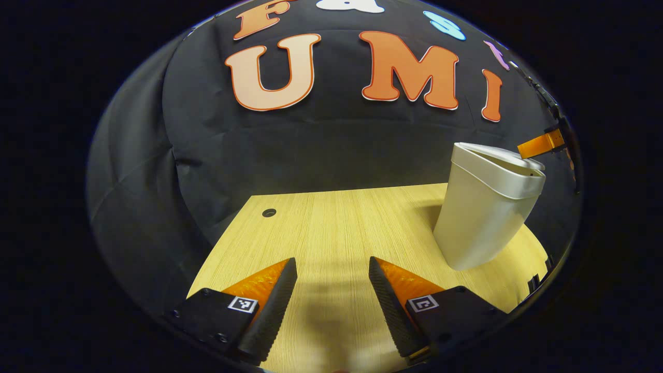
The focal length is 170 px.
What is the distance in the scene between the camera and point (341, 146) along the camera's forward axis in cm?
53.5

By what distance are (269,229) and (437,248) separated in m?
0.488

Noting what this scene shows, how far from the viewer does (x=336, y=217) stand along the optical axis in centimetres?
50.4

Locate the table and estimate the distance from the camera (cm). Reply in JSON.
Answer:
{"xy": [331, 228], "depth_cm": 46.4}

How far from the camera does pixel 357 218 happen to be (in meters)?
0.494

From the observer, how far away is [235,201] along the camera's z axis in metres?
0.623

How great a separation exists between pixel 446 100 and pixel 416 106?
125 millimetres

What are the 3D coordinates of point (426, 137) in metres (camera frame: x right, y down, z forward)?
(0.341, -0.206, 0.496)

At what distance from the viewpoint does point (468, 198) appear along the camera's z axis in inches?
9.21

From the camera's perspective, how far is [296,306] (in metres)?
0.241

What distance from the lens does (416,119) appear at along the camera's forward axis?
0.463 m

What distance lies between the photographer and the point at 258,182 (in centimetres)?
59.8

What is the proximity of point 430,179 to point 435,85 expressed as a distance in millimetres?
431

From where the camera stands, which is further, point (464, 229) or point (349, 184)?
point (349, 184)

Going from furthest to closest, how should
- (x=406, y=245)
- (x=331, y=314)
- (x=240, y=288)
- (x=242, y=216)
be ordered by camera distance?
(x=242, y=216), (x=406, y=245), (x=331, y=314), (x=240, y=288)

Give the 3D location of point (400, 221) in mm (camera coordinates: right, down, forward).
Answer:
(209, 113, 461)

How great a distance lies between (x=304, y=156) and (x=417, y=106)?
43.6 centimetres

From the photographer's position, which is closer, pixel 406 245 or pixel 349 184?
pixel 406 245
